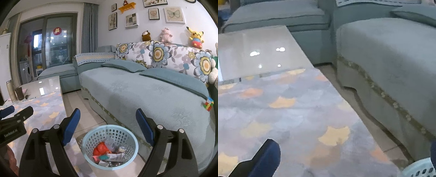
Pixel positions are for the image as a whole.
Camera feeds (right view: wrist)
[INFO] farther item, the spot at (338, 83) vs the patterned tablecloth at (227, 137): The spot at (338, 83).
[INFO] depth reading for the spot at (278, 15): 1159 millimetres.
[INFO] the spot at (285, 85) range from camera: 458 millimetres.
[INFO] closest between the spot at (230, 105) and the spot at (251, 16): The spot at (230, 105).
